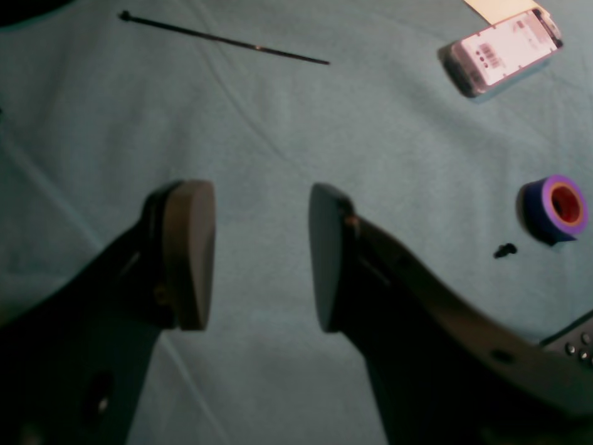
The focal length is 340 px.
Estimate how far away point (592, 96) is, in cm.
34.2
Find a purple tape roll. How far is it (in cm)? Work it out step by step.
Location: (555, 205)
Opposite edges: (545, 178), (565, 241)
Span in the image = √((565 − 545)² + (241 − 178)²) = 66 px
Actual span ≈ 5.3 cm
Depth = focal length × actual span / span in the image = 340 × 5.3 / 66 = 27.3 cm
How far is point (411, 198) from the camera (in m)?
0.259
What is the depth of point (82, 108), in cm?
20.4
